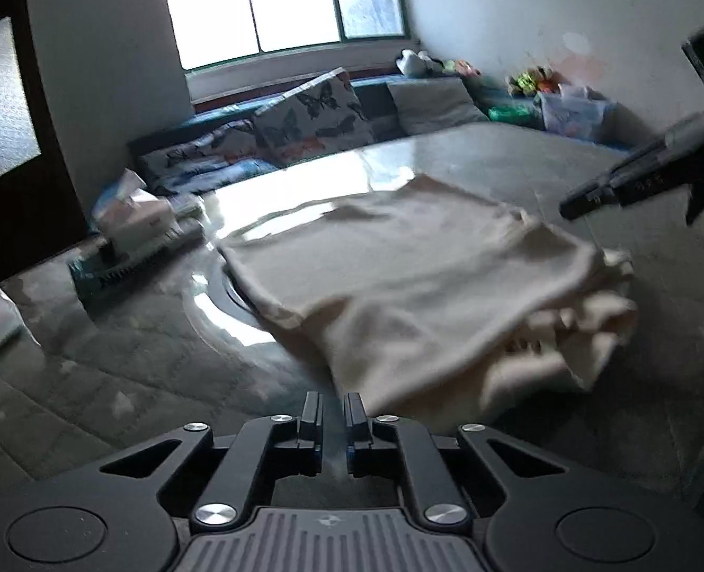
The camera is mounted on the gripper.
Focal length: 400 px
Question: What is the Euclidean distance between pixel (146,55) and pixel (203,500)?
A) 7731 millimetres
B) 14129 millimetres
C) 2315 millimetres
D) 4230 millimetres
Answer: C) 2315 millimetres

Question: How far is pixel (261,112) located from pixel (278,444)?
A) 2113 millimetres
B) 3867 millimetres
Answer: A) 2113 millimetres

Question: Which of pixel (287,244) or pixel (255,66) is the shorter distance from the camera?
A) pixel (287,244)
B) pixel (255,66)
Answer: A) pixel (287,244)

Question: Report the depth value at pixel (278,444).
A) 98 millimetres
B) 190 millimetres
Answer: A) 98 millimetres

